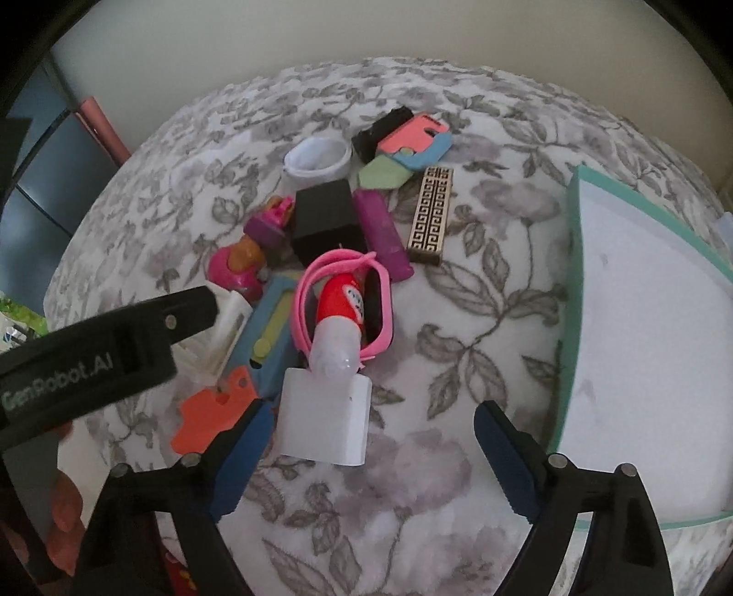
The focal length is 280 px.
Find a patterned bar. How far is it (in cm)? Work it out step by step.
Position in the image: (431, 216)
Endpoints: (414, 213), (448, 218)
Span in the image = sqrt((448 - 414)**2 + (218 - 213)**2) = 34 px
True span ~ 2.1 cm
Distance = focal length * true span / span in the image = 280 * 2.1 / 34 = 17.3 cm
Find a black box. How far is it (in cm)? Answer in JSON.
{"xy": [328, 220], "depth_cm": 15.6}
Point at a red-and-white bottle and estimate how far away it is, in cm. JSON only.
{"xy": [341, 303], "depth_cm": 12.5}
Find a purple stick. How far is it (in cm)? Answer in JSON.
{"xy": [383, 234], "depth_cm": 17.0}
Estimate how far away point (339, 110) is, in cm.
25.4
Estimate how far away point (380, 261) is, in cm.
16.4
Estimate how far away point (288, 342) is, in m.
0.145
